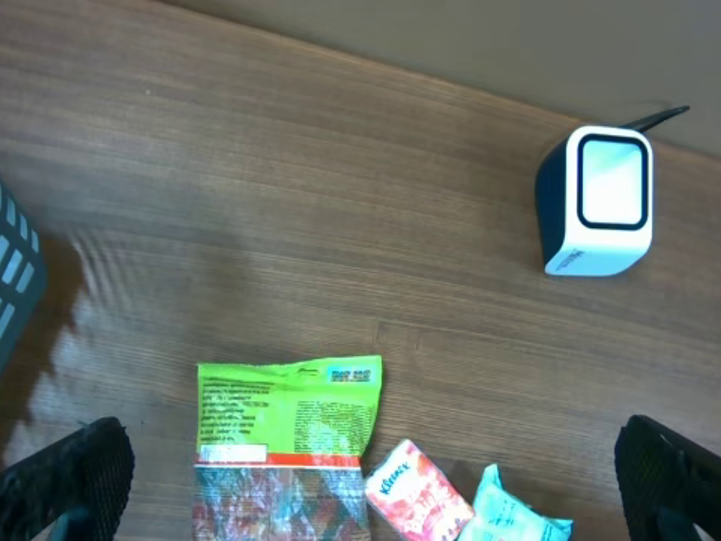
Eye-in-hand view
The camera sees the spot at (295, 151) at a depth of 47.5 centimeters.
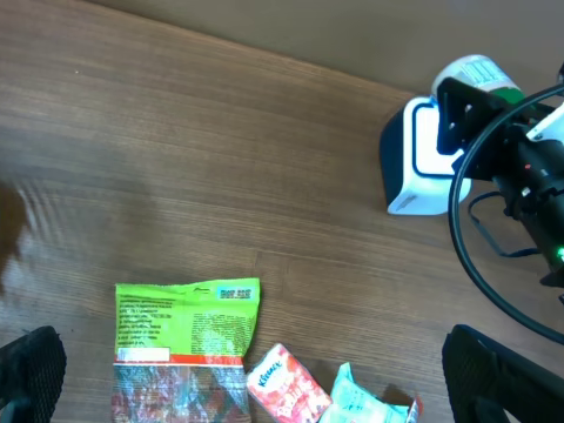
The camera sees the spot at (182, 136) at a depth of 45.4 centimeters.
